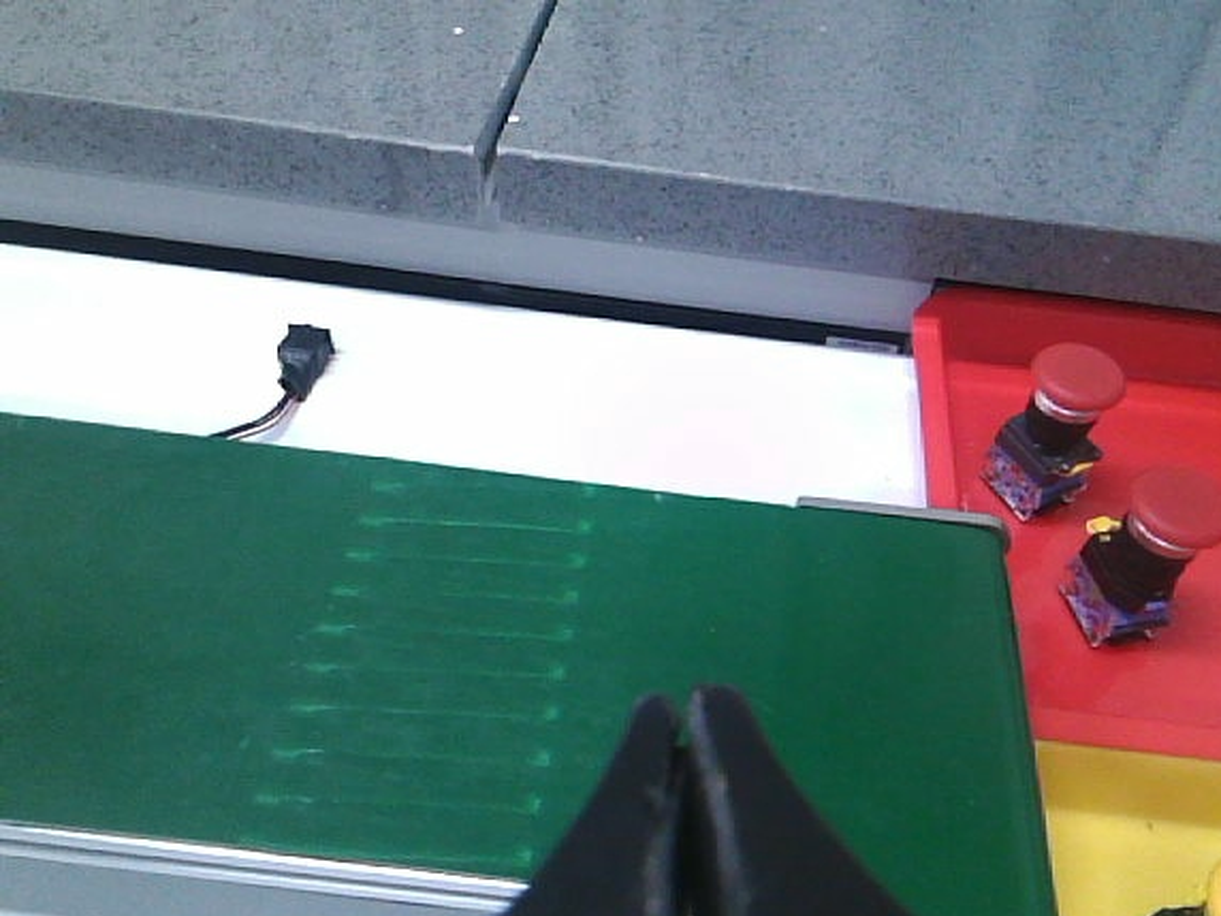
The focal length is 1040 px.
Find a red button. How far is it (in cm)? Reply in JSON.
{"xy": [1079, 378], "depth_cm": 43.1}
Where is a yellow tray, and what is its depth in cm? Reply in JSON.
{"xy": [1140, 823], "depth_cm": 38.4}
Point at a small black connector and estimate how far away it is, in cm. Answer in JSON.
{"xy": [306, 351], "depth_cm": 50.7}
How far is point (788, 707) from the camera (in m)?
0.333
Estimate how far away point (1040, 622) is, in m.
0.439
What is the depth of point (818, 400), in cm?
52.9
